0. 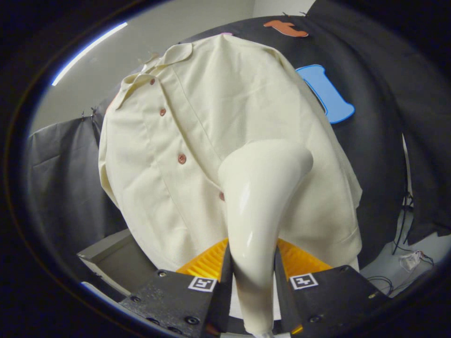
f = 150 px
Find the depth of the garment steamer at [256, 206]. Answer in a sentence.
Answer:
The camera sees the garment steamer at [256, 206] at a depth of 0.110 m.
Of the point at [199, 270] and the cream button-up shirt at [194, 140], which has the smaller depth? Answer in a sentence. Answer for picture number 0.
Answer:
Comparing the point at [199, 270] with the cream button-up shirt at [194, 140], the nearer to the camera is the point at [199, 270].
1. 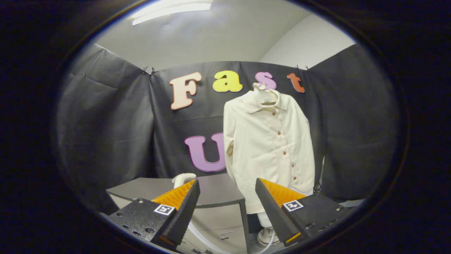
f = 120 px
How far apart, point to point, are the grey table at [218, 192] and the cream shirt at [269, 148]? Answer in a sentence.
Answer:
As the crow flies, the grey table at [218, 192] to the cream shirt at [269, 148] is 0.304 m.
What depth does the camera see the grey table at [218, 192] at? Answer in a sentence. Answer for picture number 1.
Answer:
The grey table at [218, 192] lies at roughly 0.337 m from the camera.
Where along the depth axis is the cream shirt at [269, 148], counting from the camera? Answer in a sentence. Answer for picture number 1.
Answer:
The picture puts the cream shirt at [269, 148] at a depth of 0.485 m.
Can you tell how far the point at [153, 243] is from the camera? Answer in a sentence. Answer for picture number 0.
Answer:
The picture puts the point at [153, 243] at a depth of 0.220 m.
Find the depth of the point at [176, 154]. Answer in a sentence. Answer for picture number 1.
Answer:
The estimated depth of the point at [176, 154] from the camera is 0.744 m.
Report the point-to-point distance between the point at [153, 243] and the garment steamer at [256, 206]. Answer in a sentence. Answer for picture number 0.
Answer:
A string stretched from the point at [153, 243] to the garment steamer at [256, 206] would measure 0.221 m.
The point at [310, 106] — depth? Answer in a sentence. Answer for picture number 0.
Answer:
Judging by eye, the point at [310, 106] is 0.165 m from the camera.
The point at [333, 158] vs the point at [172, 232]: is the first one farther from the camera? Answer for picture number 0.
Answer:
No
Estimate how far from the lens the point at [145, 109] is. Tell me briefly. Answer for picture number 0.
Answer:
The scene depth at the point at [145, 109] is 0.221 m.
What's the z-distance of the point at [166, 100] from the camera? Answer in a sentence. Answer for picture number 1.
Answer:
The range from the camera to the point at [166, 100] is 0.772 m.
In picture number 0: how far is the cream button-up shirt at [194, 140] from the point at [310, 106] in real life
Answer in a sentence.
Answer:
A string stretched from the point at [310, 106] to the cream button-up shirt at [194, 140] would measure 0.162 m.
